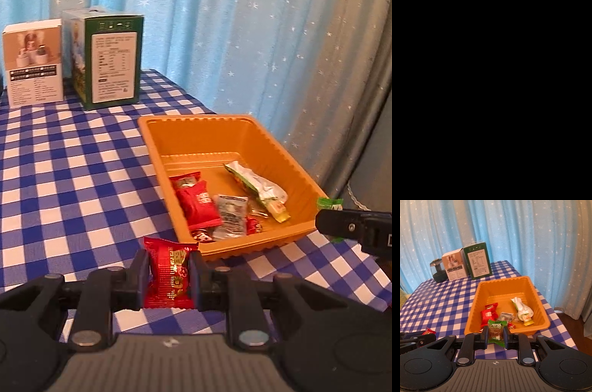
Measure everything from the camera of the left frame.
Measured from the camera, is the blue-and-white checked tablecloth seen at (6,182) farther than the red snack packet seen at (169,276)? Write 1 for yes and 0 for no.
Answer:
1
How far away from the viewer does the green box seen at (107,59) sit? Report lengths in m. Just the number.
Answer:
0.511
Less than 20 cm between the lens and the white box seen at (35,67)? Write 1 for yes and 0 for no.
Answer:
0
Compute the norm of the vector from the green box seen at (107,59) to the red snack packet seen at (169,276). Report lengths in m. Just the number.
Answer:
0.513
